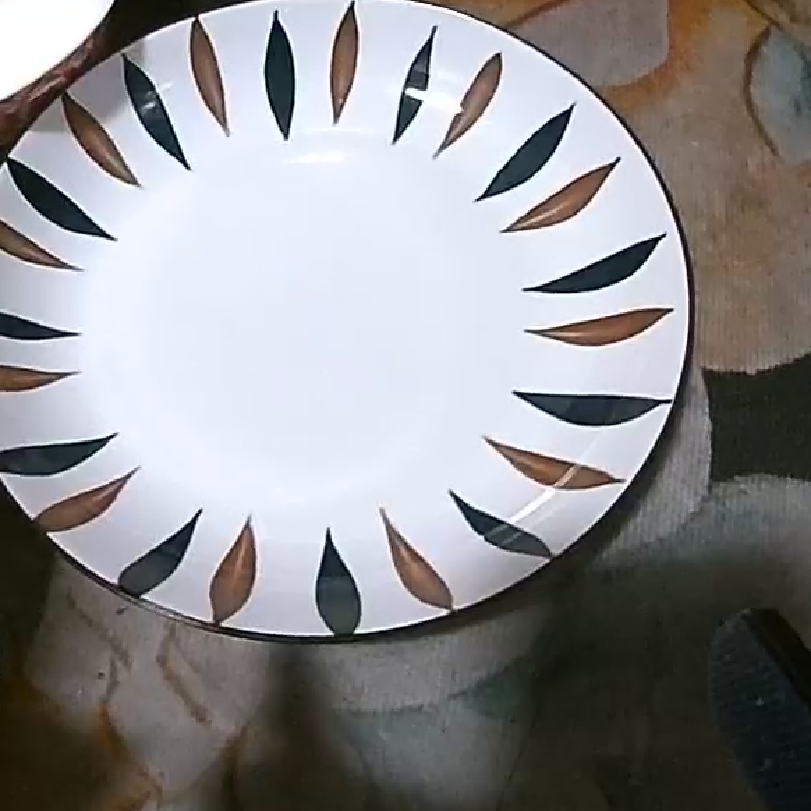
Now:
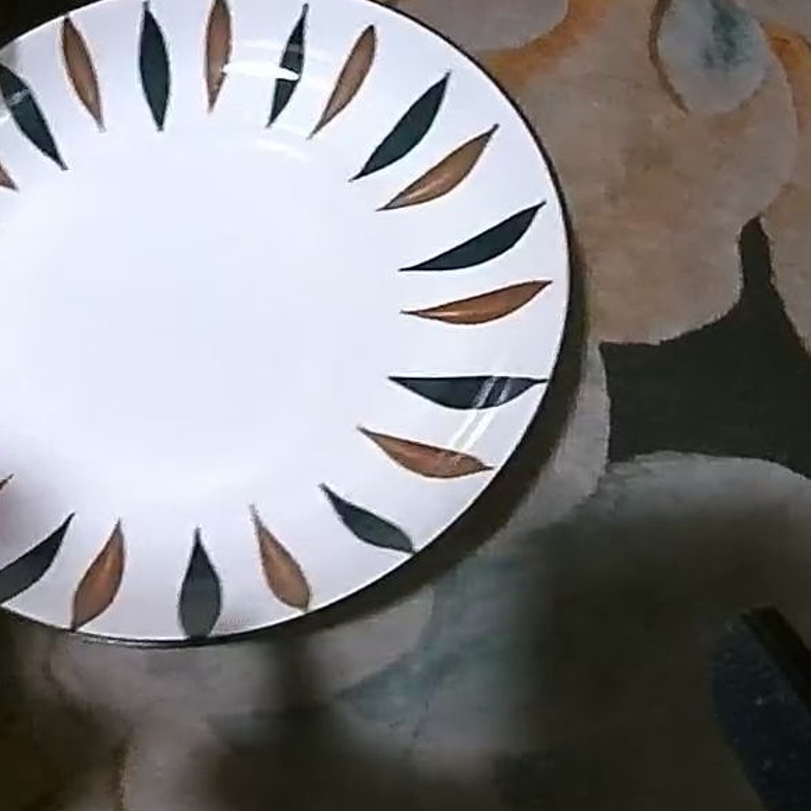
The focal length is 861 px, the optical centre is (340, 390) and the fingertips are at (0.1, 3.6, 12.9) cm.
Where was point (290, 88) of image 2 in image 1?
[415, 107]
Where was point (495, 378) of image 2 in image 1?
[617, 397]
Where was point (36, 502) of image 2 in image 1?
[162, 497]
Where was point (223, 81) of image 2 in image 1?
[348, 95]
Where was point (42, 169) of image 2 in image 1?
[166, 168]
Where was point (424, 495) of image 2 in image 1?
[553, 505]
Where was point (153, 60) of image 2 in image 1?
[280, 69]
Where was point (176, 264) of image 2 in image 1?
[302, 270]
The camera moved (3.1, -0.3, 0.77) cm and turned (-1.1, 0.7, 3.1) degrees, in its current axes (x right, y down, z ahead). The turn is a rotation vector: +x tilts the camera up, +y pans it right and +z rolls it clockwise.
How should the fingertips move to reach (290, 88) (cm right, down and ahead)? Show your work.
Same point in image 1: (415, 107)
Lens distortion: small
Corrected for the turn = (415, 107) rotated by (1.1, -0.7, -3.1) degrees = (389, 85)
Parallax in x = 389 − 290 = 99 px
Pixels from centre = 389 − 340 = 49 px
Depth = (focal length × move right − pixels from centre × move ahead) / parallax = (861 × 3.1 − 49 × 0.77) / 99 = (2669.1 − 37.73) / 99 = 2631.37 / 99 = 26.6 cm
Right of the camera ≈ -1.6 cm
Down from the camera ≈ -9.8 cm
Offset = (right, down, depth) − fingertips = (-1.6, -9.8, 26.6) − (0.1, 3.6, 12.9) = (-1.7, -13.4, 13.7) cm
Between the fingers? no
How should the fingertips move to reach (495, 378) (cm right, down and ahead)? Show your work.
Same point in image 1: (617, 397)
Lens distortion: too large to triangulate
Estimated depth ≈ 20.9 cm
Right of the camera = (x − centre x) × depth / focal length = (495 − 340) × 20.9 / 861 = 3.8 cm
Down from the camera = (y − centre y) × depth / focal length = (378 − 390) × 20.9 / 861 = -0.3 cm
Offset = (right, down, depth) − fingertips = (3.8, -0.3, 20.9) − (0.1, 3.6, 12.9) = (3.7, -3.9, 8.0) cm
Between the fingers? no
